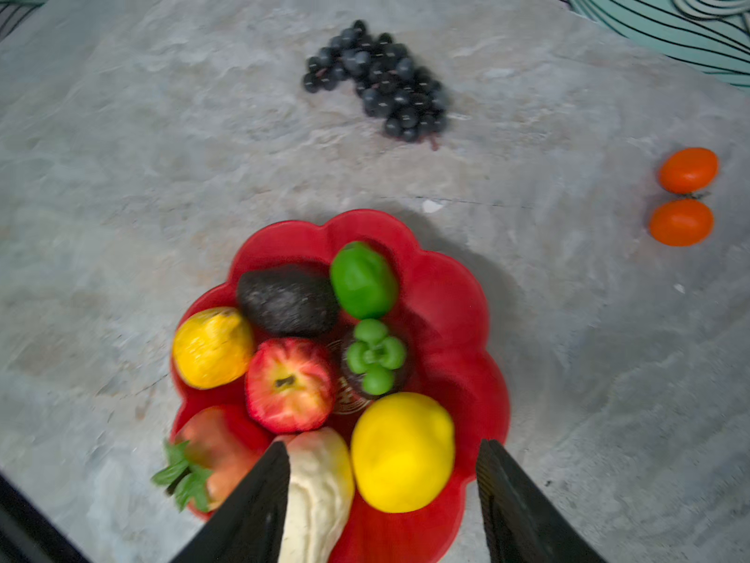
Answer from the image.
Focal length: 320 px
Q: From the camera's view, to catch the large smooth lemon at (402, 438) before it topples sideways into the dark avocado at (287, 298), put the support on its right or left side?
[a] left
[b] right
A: [a] left
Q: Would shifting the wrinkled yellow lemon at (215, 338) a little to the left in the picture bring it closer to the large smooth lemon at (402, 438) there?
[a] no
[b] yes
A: [a] no
